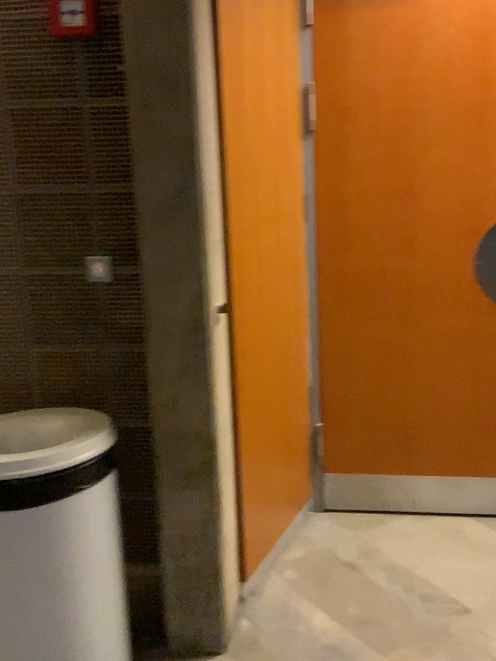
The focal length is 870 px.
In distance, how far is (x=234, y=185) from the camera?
8.62 ft

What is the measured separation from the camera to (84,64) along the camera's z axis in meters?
2.53

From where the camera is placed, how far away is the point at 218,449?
2579 millimetres

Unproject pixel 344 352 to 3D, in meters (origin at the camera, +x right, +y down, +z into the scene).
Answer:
(0.36, 0.08, 3.23)

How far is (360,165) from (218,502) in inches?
50.0

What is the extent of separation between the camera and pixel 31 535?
2.22 m

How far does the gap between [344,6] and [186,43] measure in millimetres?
994

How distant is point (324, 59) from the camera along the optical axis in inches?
116

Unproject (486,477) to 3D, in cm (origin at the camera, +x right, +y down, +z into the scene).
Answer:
(90, 56, 329)

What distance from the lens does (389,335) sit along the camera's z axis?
320 centimetres

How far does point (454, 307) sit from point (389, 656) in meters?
1.23

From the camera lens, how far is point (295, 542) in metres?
3.19

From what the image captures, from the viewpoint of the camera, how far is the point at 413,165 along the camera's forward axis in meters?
3.01

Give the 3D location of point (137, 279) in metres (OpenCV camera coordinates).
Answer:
(-0.33, -0.16, 2.64)

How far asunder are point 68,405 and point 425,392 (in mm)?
1305

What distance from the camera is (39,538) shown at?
223 centimetres

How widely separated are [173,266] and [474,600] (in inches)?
57.4
